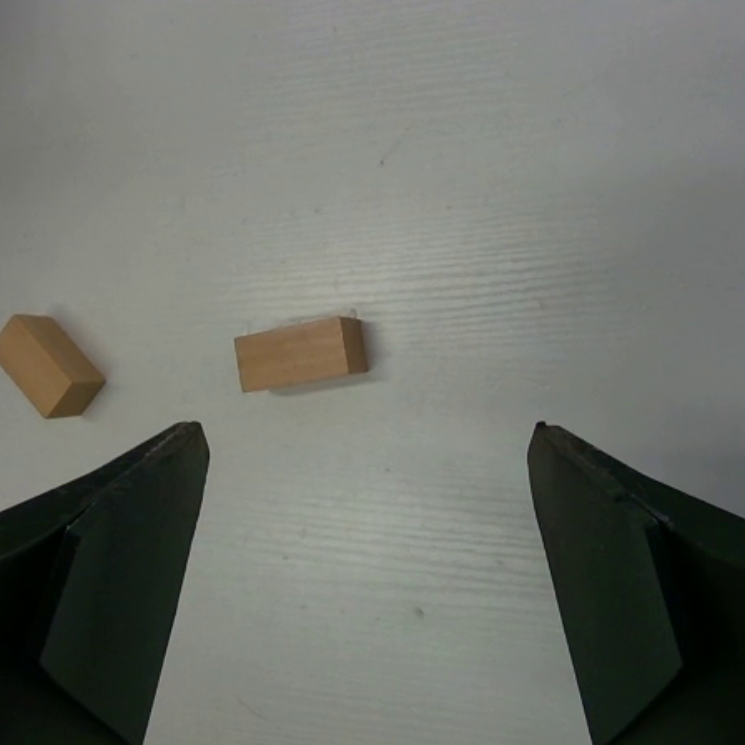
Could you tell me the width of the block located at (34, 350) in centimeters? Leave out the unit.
3.3
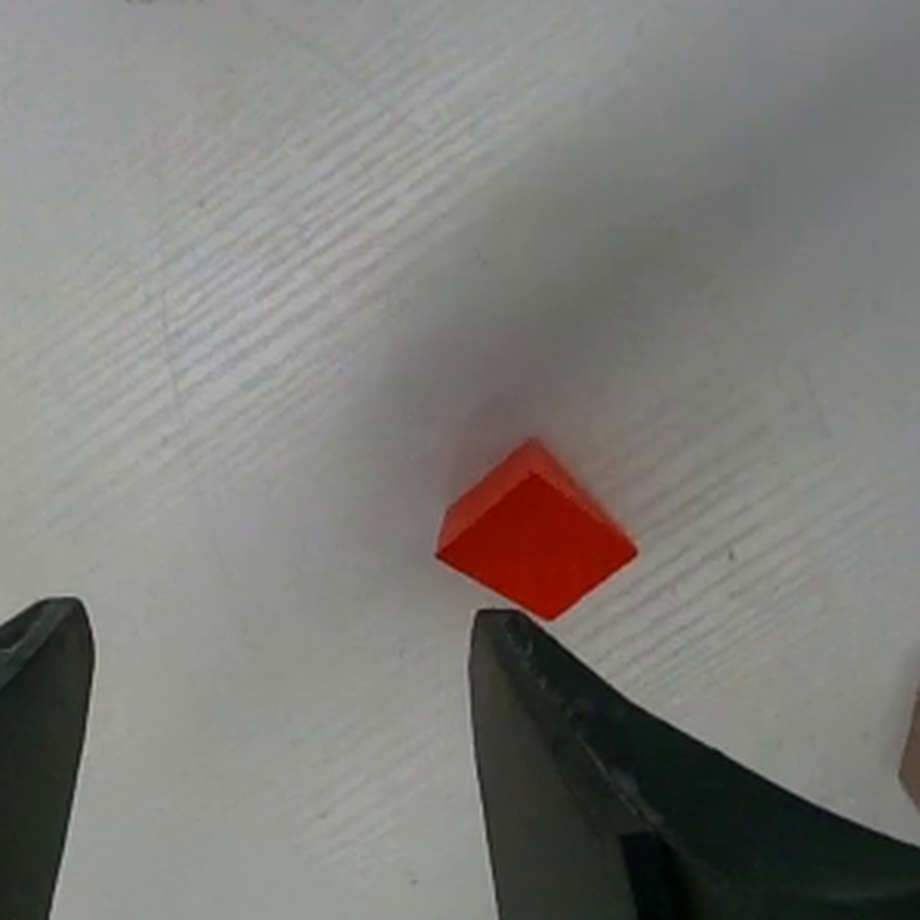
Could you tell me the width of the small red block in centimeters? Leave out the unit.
3.1
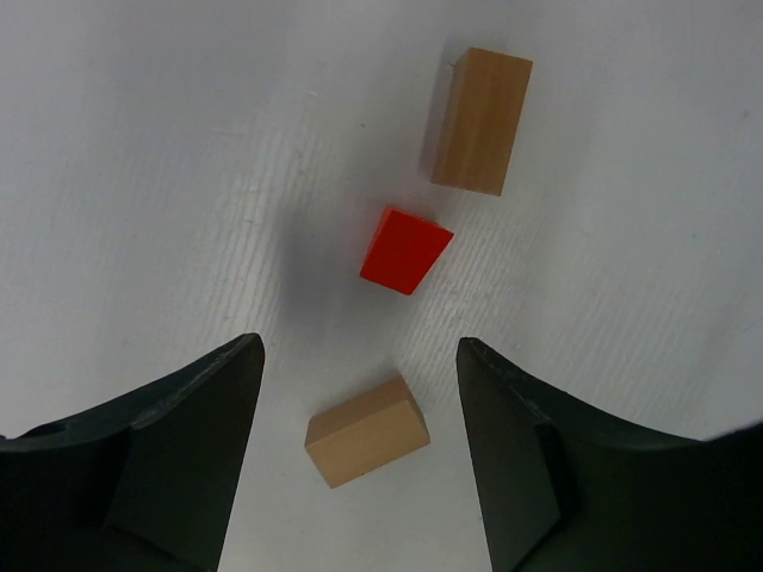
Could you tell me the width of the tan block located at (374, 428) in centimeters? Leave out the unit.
3.1
